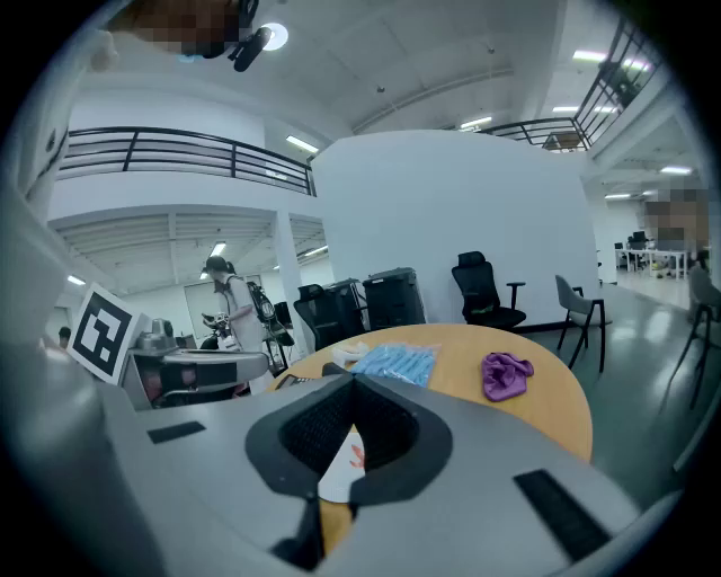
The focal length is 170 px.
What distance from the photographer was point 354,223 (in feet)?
8.595

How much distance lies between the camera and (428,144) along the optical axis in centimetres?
183.3

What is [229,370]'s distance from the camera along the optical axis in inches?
4.93

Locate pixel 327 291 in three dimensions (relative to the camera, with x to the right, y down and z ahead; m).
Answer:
(-0.371, 0.011, 2.099)

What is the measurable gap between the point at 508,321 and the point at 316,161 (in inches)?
155.89

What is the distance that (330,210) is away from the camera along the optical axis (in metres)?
2.839

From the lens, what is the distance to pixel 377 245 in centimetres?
245.8

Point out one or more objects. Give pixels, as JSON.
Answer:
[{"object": "plate", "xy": [340, 458]}]

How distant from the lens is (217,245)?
2.467m

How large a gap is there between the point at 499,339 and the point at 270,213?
294.8 cm

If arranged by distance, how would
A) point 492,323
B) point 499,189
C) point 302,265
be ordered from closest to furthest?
point 492,323
point 499,189
point 302,265

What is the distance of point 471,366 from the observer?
44.0 centimetres

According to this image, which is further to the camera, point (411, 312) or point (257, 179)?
point (257, 179)

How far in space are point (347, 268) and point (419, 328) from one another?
2.107m

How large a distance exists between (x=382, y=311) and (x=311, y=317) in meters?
0.773

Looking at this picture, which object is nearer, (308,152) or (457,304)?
(457,304)

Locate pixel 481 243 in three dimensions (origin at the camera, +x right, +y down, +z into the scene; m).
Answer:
(1.518, -0.567, 1.758)

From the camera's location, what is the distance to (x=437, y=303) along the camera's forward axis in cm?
211.5
